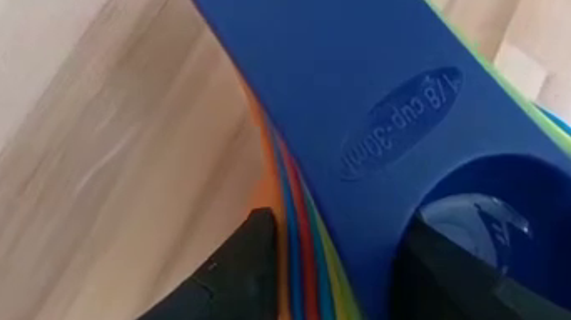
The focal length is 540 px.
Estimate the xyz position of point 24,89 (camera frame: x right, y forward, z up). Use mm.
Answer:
(-67, 137, 18)

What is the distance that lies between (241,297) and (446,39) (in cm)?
5.5

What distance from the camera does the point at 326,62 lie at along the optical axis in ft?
0.28

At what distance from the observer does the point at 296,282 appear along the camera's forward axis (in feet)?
0.31

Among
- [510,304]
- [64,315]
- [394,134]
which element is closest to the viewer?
[510,304]

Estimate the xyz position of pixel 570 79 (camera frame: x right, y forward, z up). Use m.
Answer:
(0.107, 0.201, 0.030)

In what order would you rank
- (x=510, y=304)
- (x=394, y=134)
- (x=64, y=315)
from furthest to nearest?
(x=64, y=315)
(x=394, y=134)
(x=510, y=304)

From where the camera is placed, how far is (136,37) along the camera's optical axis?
147 millimetres

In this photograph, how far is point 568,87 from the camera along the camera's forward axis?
20.0 centimetres

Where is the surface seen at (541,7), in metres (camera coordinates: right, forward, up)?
(0.095, 0.198, 0.057)

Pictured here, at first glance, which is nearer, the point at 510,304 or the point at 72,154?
the point at 510,304

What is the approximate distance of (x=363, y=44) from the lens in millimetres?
87

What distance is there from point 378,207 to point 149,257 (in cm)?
7.9

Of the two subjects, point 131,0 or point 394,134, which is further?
point 131,0

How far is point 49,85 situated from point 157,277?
0.06 meters

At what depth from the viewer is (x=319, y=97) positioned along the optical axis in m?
0.09

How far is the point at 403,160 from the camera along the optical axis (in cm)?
8.9

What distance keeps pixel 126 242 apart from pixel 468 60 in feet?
0.32

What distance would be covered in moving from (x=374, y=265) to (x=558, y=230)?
0.139 feet

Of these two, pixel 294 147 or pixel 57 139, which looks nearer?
pixel 294 147

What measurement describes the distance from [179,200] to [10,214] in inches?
1.65

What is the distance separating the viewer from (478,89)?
9.3 cm

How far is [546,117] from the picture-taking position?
101 mm
